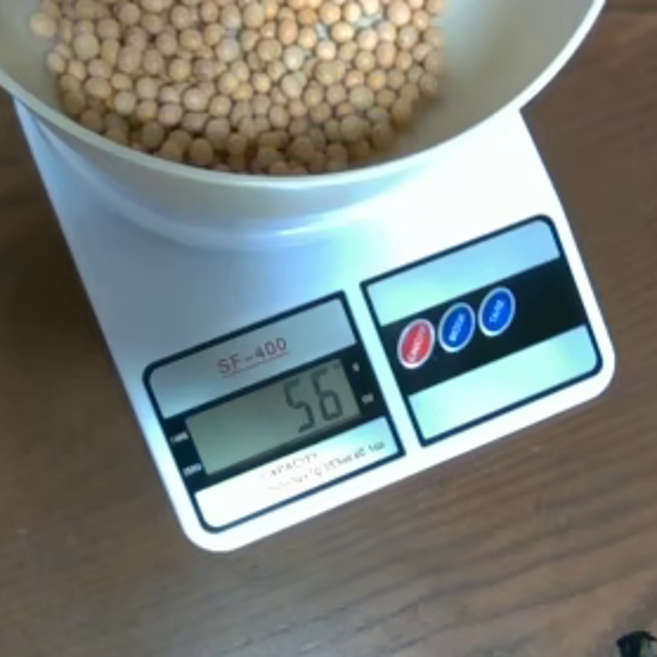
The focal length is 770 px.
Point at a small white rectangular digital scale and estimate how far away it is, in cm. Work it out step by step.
Location: (343, 346)
Edge pixels: (104, 336), (543, 161)
Apparent size = sqrt((543 - 104)**2 + (336 - 161)**2) = 473 px
Physical size ~ 15.3 cm
Distance = focal length * physical size / apparent size = 770 * 15.3 / 473 = 24.9 cm
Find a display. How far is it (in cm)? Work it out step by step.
Location: (301, 405)
Edge pixels: (194, 445), (351, 387)
Apparent size = sqrt((351 - 194)**2 + (445 - 387)**2) = 167 px
Physical size ~ 5.3 cm
Distance = focal length * physical size / apparent size = 770 * 5.3 / 167 = 24.4 cm
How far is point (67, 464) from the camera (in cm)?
25.4
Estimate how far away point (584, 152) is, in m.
0.28
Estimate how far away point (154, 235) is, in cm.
23.8
